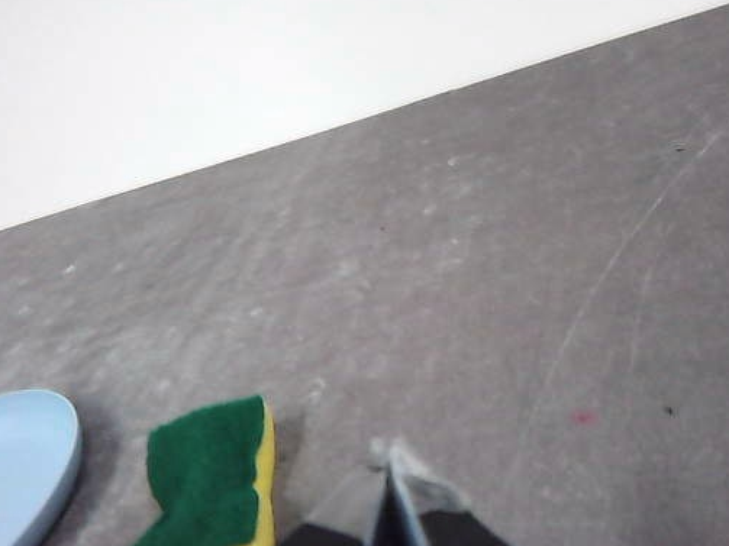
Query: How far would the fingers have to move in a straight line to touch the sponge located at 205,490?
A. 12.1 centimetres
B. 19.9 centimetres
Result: B. 19.9 centimetres
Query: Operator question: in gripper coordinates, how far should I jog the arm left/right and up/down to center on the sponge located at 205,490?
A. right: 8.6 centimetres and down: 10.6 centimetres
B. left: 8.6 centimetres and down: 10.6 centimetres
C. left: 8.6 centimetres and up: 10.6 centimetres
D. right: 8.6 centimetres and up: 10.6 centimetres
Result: B. left: 8.6 centimetres and down: 10.6 centimetres
